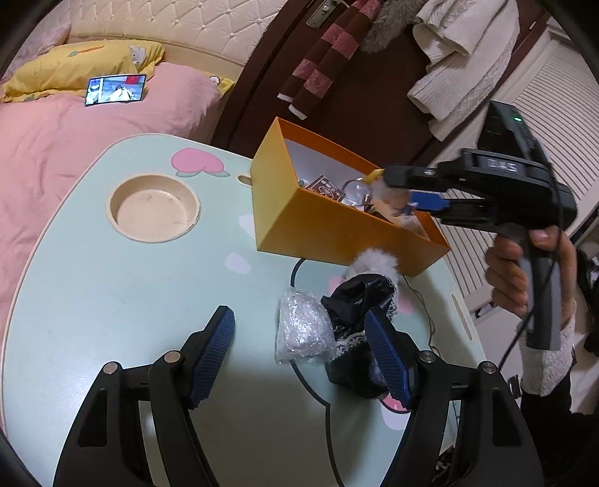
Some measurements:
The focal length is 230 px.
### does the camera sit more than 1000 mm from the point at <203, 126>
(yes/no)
No

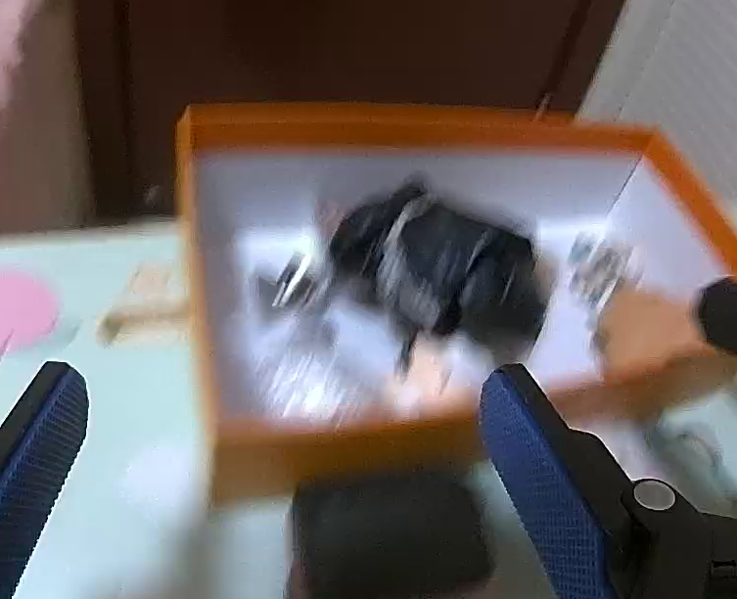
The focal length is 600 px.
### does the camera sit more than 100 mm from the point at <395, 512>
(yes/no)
Yes

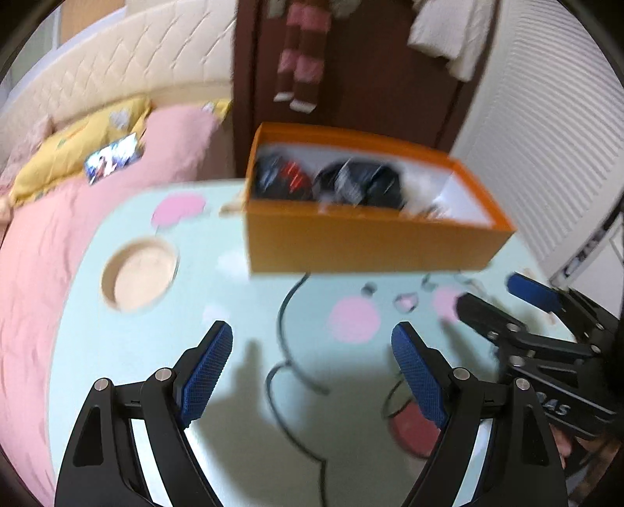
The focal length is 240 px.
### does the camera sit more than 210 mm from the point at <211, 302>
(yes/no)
No

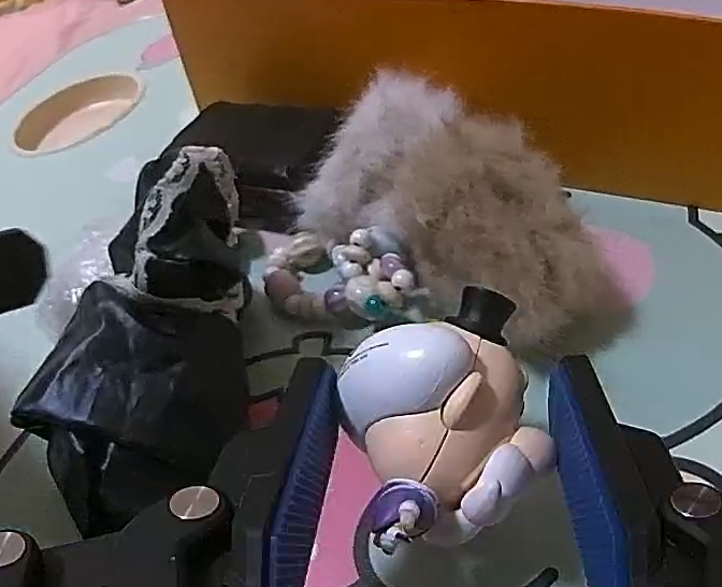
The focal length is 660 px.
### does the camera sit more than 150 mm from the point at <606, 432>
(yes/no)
No

